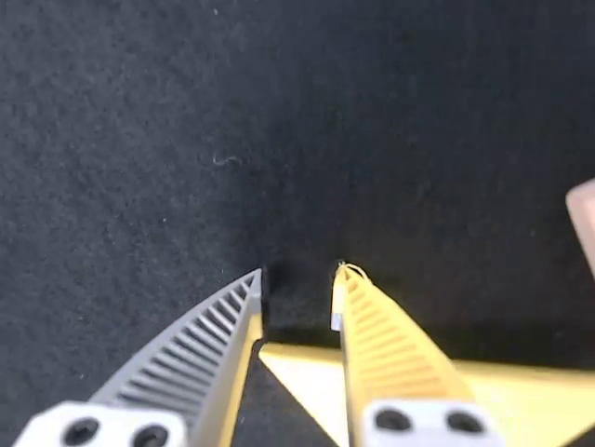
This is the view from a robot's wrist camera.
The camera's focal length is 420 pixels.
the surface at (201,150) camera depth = 10.3 cm
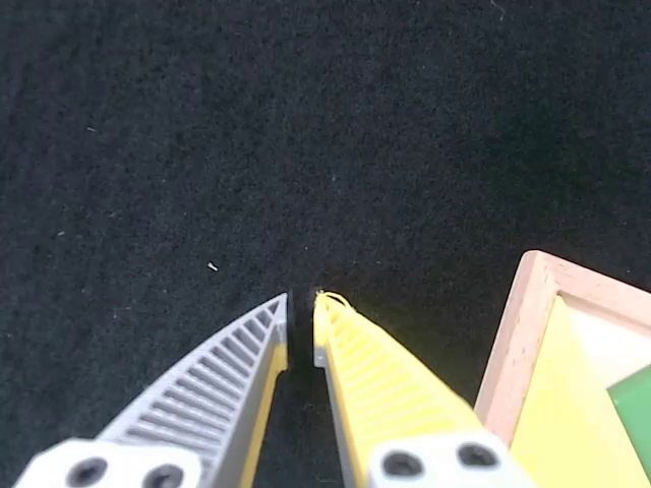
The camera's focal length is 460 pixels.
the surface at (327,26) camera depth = 15.0 cm
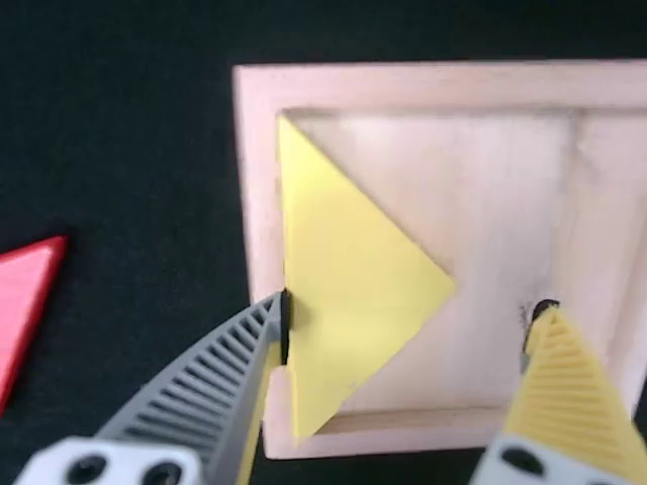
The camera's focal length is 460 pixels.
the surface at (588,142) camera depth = 12.2 cm
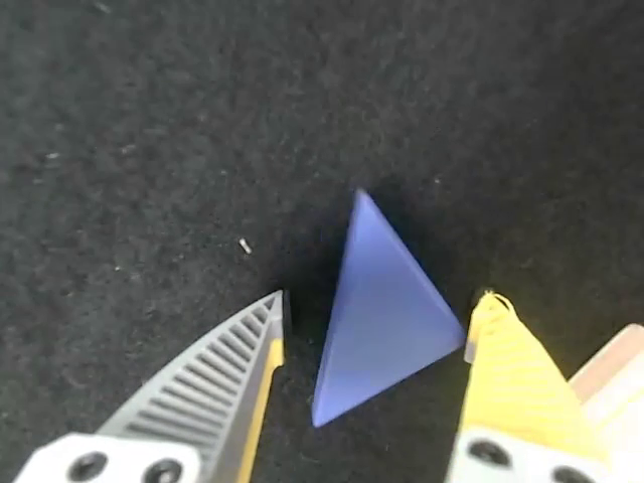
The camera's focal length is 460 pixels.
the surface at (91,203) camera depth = 10.2 cm
